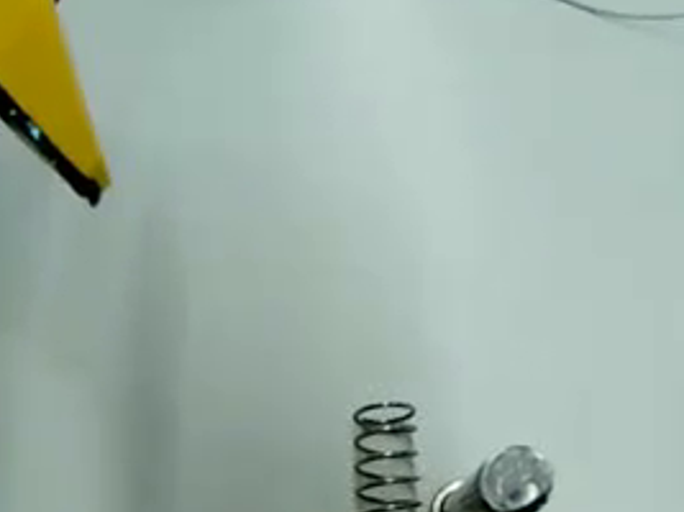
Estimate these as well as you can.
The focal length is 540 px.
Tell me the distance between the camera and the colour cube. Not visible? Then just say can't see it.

can't see it

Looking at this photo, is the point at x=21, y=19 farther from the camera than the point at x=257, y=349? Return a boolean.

False

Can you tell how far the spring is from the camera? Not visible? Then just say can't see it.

12.3 centimeters

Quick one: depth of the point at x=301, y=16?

23.3 centimeters

